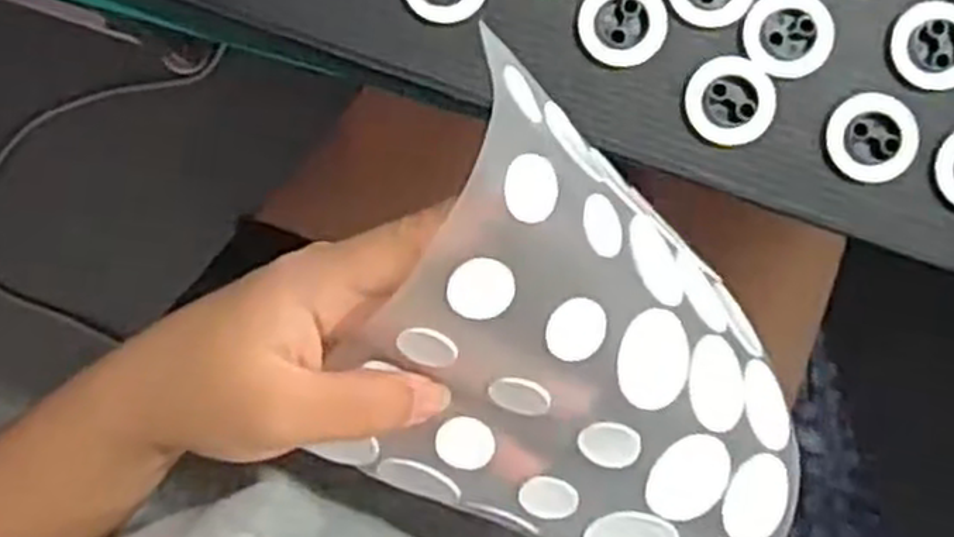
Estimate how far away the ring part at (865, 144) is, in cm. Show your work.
Edge pixels: (823, 138), (919, 138)
Real size ~ 3.1 cm
Size in pixels = 919 - 823 = 96 px
Focal length ~ 960 px
Depth = focal length * real size / size in pixels = 960 * 3.1 / 96 = 31.0 cm
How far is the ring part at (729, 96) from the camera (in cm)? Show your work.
Edge pixels: (682, 102), (776, 102)
Real size ~ 3.1 cm
Size in pixels = 776 - 682 = 94 px
Depth = focal length * real size / size in pixels = 960 * 3.1 / 94 = 31.7 cm
